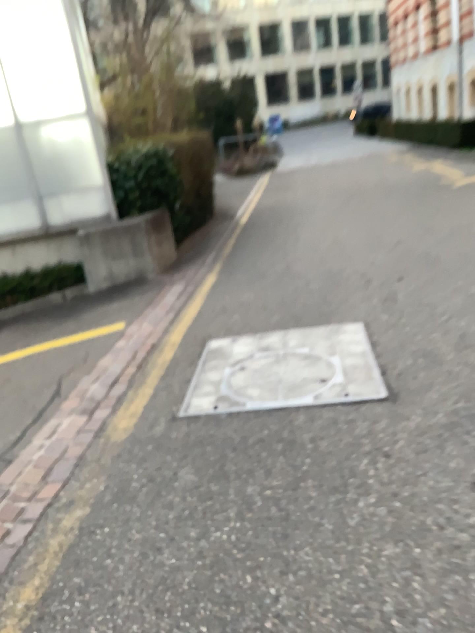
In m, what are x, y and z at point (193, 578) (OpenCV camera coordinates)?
(-0.14, 0.89, 1.78)

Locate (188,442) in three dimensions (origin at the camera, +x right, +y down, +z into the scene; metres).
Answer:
(-0.23, 0.64, 2.57)

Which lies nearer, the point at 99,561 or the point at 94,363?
the point at 99,561

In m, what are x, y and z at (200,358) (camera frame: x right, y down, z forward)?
(-0.23, 0.32, 3.49)

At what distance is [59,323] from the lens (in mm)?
4863

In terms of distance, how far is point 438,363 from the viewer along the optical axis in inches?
115

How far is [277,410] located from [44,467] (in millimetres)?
1160

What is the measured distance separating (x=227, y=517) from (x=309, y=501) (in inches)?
12.4

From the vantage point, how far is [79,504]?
2.26m

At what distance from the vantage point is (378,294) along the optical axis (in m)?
4.18

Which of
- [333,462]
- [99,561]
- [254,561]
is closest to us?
[254,561]

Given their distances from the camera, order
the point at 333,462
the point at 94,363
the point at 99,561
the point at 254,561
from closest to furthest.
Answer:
the point at 254,561, the point at 99,561, the point at 333,462, the point at 94,363

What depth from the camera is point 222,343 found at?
3672 millimetres

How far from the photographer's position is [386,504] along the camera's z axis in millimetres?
1948

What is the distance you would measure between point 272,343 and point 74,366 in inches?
54.4

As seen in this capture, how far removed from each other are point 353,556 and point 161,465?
997 millimetres

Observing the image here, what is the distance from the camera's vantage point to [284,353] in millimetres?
3348

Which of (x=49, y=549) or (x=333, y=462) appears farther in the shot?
(x=333, y=462)

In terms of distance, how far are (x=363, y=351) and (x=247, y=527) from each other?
154 centimetres

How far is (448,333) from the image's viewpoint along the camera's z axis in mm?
3254

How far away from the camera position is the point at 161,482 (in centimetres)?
230

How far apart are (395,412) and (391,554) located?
2.88ft
